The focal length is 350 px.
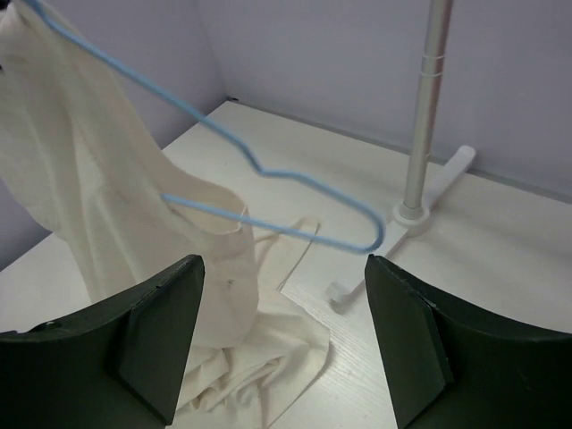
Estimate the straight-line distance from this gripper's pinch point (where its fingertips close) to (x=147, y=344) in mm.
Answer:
69

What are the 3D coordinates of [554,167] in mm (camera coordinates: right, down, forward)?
(419, -70, 537)

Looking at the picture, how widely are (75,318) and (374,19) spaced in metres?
0.621

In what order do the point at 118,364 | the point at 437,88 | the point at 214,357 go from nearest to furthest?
the point at 118,364, the point at 437,88, the point at 214,357

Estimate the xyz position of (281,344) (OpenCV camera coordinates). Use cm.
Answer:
(-0.1, 17.4, 46.5)

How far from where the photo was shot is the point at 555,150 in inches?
20.51

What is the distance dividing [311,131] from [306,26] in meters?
0.211

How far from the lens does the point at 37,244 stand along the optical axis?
0.732m

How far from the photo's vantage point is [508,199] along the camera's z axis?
0.554 m

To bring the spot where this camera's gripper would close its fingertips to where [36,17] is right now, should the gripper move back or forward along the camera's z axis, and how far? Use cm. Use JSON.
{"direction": "forward", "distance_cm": 3.8}

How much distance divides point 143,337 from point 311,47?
69.7 centimetres

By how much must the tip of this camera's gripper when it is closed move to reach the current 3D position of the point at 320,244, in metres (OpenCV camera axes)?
(0.060, 0.030, 0.418)

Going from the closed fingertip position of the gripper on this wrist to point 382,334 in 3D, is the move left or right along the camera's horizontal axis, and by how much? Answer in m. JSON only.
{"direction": "right", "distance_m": 0.035}

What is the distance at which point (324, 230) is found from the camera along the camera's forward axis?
0.585 m

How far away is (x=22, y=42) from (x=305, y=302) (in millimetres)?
421

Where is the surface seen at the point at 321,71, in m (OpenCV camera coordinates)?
(0.077, -0.286, 0.708)

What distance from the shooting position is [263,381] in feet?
1.445

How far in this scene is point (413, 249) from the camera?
52.6cm

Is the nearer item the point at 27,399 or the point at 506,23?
the point at 27,399

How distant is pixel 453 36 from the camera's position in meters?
0.507

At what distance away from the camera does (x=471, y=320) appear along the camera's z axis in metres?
0.077

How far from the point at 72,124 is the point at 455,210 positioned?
53.4 centimetres

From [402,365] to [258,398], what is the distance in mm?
376

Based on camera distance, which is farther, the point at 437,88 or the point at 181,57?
the point at 181,57

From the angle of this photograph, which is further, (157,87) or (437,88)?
(157,87)

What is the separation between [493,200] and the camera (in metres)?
0.559

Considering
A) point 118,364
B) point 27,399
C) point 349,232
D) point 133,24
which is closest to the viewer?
point 27,399
